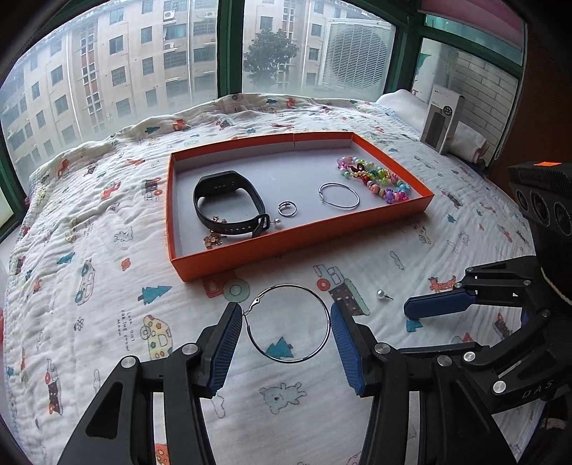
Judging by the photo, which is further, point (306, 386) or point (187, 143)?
point (187, 143)

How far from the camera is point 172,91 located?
0.340 m

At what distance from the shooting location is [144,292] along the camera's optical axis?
155 mm

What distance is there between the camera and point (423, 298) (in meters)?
0.144

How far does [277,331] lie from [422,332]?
11.8 centimetres

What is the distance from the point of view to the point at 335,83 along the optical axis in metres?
0.525

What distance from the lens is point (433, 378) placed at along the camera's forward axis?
0.185 ft

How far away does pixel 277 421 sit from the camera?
0.344ft

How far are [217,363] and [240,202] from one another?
18.4 centimetres

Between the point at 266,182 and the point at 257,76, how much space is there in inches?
14.82

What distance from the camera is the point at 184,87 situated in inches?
13.71

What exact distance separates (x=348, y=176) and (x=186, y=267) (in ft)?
0.755

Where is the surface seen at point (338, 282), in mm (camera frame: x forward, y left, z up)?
(176, -42, -28)

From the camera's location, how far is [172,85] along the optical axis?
32.9 cm

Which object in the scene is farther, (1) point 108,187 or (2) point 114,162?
(2) point 114,162

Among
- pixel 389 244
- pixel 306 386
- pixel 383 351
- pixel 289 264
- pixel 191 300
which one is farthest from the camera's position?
pixel 389 244

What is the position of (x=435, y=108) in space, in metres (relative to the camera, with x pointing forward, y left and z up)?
(0.361, -0.365, 0.343)

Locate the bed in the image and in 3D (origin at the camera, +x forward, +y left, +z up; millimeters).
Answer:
[107,321], at (132, 152, -62)

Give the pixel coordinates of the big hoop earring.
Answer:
[286,324]
